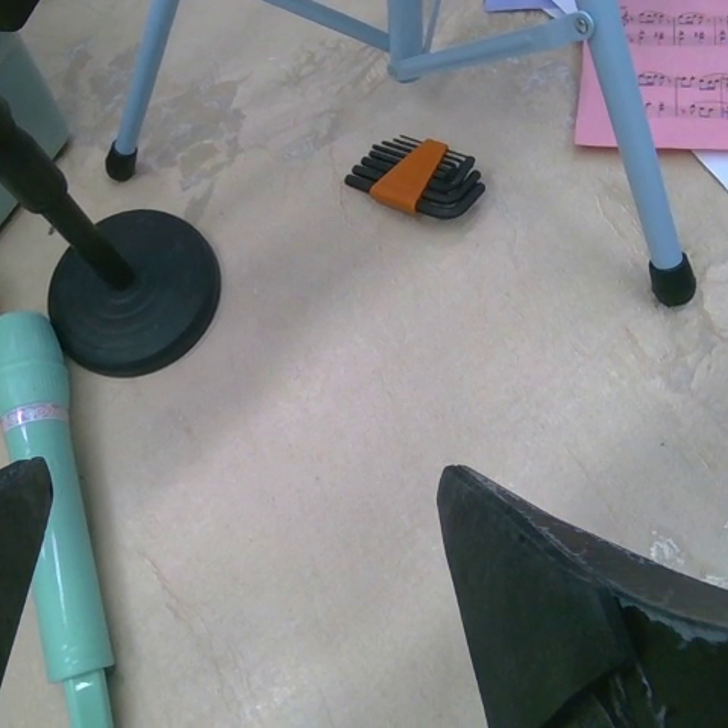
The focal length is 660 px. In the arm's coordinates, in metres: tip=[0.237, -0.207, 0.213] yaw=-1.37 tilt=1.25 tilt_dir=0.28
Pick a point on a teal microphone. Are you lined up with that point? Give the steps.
Teal microphone: pixel (28, 382)
Going straight down, the gripper lands at: (350, 568)
Error right in the image ~ -0.168 m
Error up in the image ~ 0.097 m
Image right, in the arm's axes = (cos(yaw), sin(yaw)) = (cos(-1.37), sin(-1.37)) = (0.199, -0.980)
Image up, in the arm's axes = (-sin(yaw), cos(yaw)) = (0.980, 0.199)
Move = error right * image right + error up * image up = -0.168 * (0.199, -0.980) + 0.097 * (0.980, 0.199) = (0.062, 0.184) m
Target = tip + move = (0.237, -0.207) + (0.062, 0.184) = (0.299, -0.023) m
Length of the move = sqrt(0.062**2 + 0.184**2) = 0.194 m
Lined up (within 0.02 m)? 0.194 >= 0.02, so no
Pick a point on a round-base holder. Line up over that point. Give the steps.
Round-base holder: pixel (126, 329)
Going straight down, the gripper lands at: (350, 568)
Error right in the image ~ -0.123 m
Error up in the image ~ 0.135 m
Image right, in the arm's axes = (cos(yaw), sin(yaw)) = (cos(-1.37), sin(-1.37)) = (0.199, -0.980)
Image up, in the arm's axes = (-sin(yaw), cos(yaw)) = (0.980, 0.199)
Move = error right * image right + error up * image up = -0.123 * (0.199, -0.980) + 0.135 * (0.980, 0.199) = (0.108, 0.147) m
Target = tip + move = (0.237, -0.207) + (0.108, 0.147) = (0.345, -0.060) m
Length of the move = sqrt(0.108**2 + 0.147**2) = 0.182 m
Lined up before moving (within 0.02 m)? 0.182 >= 0.02, so no
